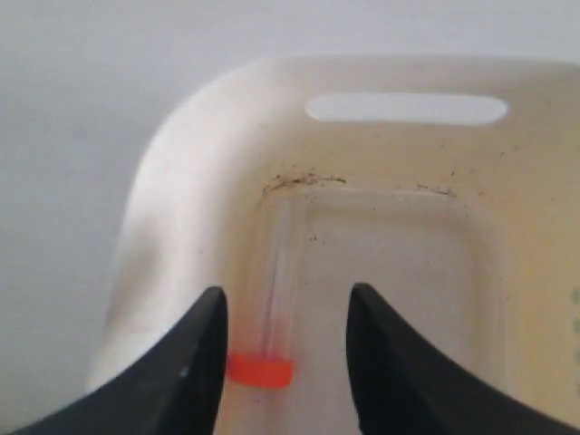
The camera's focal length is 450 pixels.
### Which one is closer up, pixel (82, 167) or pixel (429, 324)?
Going with pixel (429, 324).

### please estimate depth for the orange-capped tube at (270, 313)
Roughly 10.3 inches from the viewpoint.

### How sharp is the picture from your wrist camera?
The picture is rather soft and blurry, with little fine detail.

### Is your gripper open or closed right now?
My gripper is open, with a clear gap between its two dark fingers.

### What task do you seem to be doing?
Picking up or placing an item in a bin

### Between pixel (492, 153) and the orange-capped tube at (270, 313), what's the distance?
Approximately 5.8 inches.

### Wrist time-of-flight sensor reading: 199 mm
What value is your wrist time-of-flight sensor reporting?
199 mm

